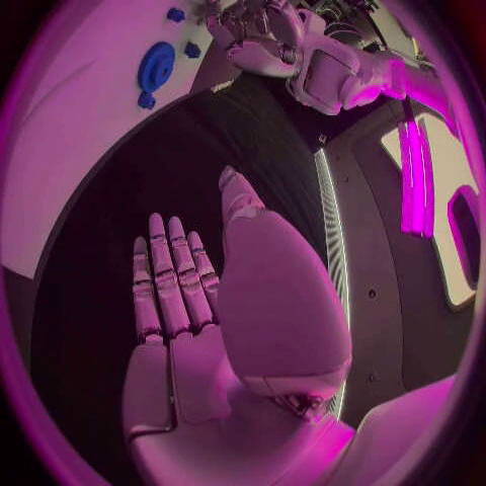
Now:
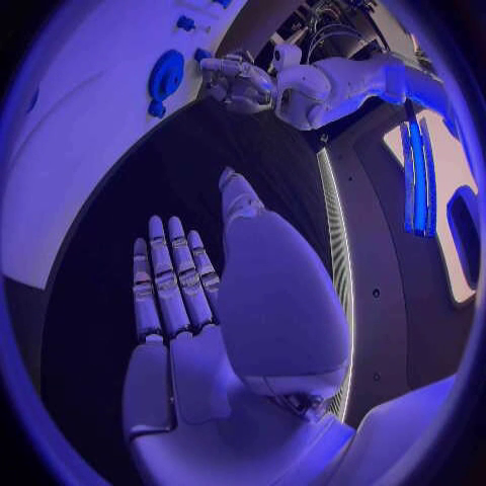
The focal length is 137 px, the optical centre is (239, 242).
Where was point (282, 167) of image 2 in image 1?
[279, 167]
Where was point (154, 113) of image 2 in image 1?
[144, 105]
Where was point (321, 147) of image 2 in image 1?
[319, 147]
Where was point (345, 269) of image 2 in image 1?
[341, 271]
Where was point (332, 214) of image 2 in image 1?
[329, 215]
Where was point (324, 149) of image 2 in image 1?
[322, 150]
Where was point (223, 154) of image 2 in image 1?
[219, 151]
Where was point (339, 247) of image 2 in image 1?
[335, 247]
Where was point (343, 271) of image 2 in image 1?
[339, 273]
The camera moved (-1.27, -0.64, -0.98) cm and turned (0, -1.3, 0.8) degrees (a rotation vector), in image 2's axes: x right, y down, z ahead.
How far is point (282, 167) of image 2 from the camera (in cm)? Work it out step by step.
Match in image 1: (279, 167)
Lens distortion: too large to triangulate
Estimated depth ≈ 116.3 cm
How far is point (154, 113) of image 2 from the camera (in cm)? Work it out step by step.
Match in image 1: (144, 105)
Lens distortion: too large to triangulate
Estimated depth ≈ 14.0 cm
